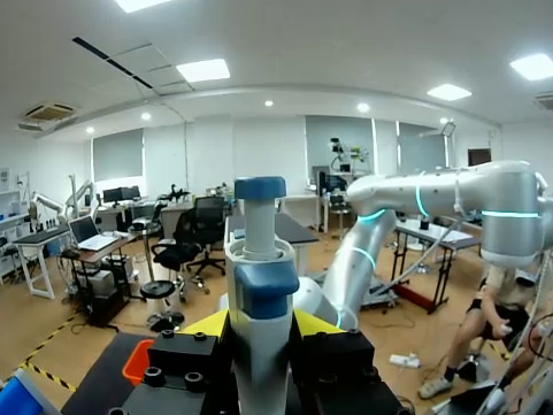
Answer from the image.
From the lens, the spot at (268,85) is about 11.2 ft away.
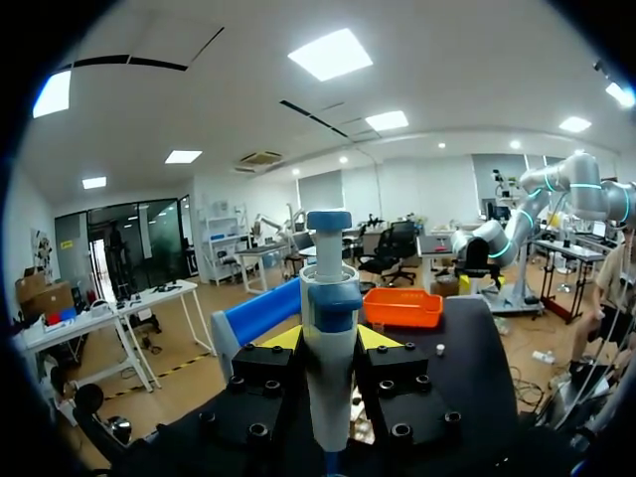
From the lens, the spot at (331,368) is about 0.3 ft away.
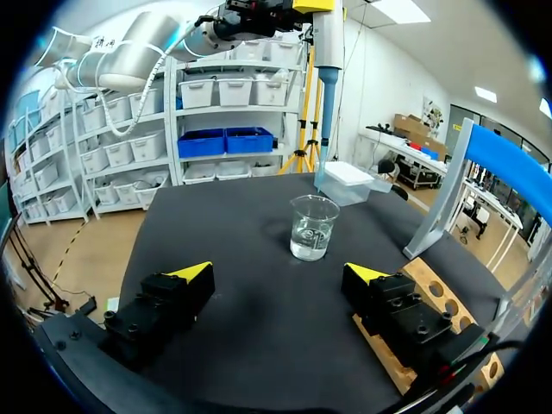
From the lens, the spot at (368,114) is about 7.9 ft away.
